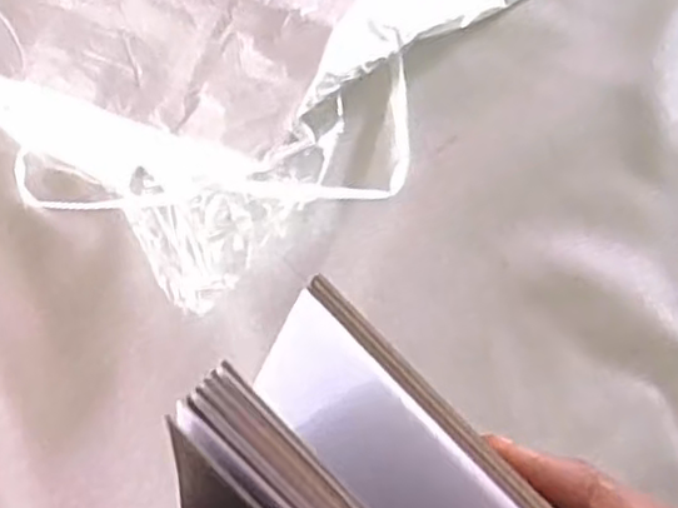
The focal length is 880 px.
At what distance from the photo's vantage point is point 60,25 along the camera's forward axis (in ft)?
1.95

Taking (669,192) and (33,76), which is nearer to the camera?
(33,76)

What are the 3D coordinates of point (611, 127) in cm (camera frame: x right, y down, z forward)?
(20.0, -9.5, 68.9)

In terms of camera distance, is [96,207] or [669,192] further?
[669,192]

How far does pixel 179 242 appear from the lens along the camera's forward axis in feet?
1.89

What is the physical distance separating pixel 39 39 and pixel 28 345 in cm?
21.4

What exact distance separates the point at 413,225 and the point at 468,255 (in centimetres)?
4.4

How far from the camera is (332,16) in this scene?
60.6 cm

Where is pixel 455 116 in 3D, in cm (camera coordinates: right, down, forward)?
(8.5, -10.2, 67.1)

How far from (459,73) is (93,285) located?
0.32m

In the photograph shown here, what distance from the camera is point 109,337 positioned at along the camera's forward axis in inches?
21.74

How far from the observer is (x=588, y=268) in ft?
2.10

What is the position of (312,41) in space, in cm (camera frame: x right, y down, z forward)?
(-1.9, -14.3, 59.4)

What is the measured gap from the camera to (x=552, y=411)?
603mm

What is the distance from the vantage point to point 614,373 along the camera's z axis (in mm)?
613

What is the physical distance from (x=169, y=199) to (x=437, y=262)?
19.3 centimetres

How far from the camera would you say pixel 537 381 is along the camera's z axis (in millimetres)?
611

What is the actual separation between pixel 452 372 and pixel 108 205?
25.9cm

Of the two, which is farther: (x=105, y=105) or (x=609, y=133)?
(x=609, y=133)

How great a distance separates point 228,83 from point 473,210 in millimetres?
199

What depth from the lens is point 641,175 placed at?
0.68 meters
